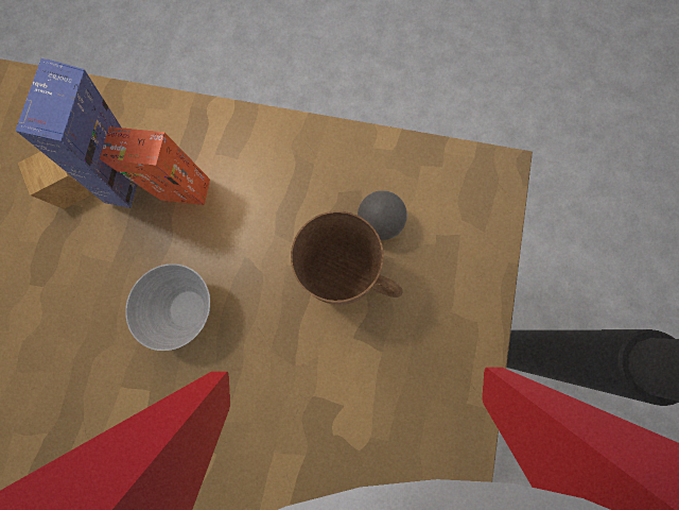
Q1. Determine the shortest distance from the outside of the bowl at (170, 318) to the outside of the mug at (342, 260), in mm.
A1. 118

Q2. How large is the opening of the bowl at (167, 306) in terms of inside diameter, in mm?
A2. 104

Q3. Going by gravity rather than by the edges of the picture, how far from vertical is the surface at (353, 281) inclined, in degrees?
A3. 90

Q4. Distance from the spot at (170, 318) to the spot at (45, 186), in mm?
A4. 249

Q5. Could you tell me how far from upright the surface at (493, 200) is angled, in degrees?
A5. 90

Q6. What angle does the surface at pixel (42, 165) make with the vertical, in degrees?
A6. 90

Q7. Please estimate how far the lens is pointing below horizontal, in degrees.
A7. 77

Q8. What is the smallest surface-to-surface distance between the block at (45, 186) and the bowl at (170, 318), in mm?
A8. 186

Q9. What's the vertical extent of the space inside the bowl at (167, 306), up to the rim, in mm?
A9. 51

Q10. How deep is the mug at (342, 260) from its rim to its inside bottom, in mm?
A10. 113

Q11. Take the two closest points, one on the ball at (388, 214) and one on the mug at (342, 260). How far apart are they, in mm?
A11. 13

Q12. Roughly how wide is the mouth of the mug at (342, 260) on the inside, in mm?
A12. 96

